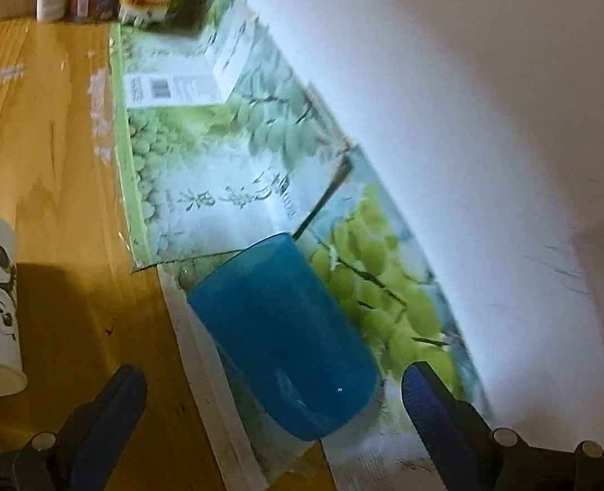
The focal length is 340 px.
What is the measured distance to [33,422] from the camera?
0.127 m

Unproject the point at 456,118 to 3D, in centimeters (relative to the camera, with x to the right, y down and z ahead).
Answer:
(6.6, -5.5, 13.1)

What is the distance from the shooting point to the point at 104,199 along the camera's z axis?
211mm

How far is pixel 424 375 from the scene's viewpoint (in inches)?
3.87

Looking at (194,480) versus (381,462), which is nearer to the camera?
(194,480)

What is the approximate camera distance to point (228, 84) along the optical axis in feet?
0.984

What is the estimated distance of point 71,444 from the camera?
5.8 centimetres

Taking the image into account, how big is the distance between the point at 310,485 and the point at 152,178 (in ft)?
0.779

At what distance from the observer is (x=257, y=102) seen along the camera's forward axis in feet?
0.864

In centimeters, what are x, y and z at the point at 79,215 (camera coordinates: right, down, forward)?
(-14.9, -2.3, 19.8)

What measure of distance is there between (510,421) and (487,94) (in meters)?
0.139

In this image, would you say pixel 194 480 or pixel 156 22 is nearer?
pixel 194 480

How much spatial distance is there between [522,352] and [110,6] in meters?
0.508

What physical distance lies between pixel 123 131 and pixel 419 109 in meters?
0.225

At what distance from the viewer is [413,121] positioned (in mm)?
149

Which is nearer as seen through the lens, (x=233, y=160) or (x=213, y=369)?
(x=213, y=369)

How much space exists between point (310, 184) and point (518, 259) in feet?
0.450

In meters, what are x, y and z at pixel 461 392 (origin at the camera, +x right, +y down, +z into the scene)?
(0.078, 0.069, 0.143)

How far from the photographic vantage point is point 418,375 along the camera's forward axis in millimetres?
101

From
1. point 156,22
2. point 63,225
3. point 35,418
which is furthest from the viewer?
point 156,22

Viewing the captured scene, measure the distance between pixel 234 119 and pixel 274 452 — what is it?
26.7 cm

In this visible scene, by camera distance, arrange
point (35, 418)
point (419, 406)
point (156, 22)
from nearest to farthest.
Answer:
point (419, 406)
point (35, 418)
point (156, 22)

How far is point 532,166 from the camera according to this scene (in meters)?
0.107
